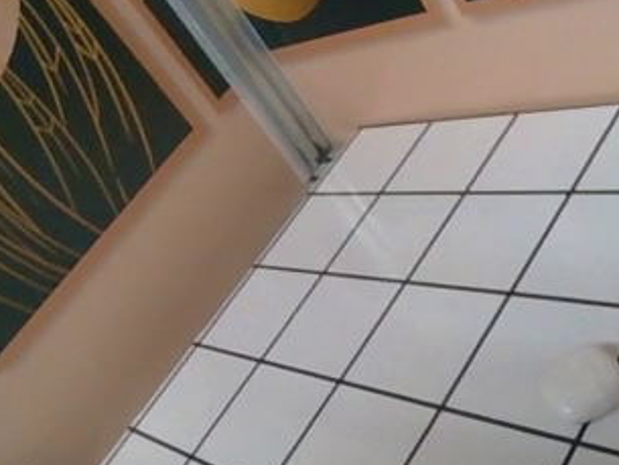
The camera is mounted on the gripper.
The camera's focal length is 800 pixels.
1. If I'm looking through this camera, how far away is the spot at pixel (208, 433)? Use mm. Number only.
647
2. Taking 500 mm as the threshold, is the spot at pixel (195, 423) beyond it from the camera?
Yep.
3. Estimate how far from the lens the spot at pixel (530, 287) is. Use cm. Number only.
56.2
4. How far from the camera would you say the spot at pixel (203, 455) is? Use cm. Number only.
62.8
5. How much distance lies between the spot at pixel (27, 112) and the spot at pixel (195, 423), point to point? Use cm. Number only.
32.4
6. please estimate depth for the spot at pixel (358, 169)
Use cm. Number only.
82.3
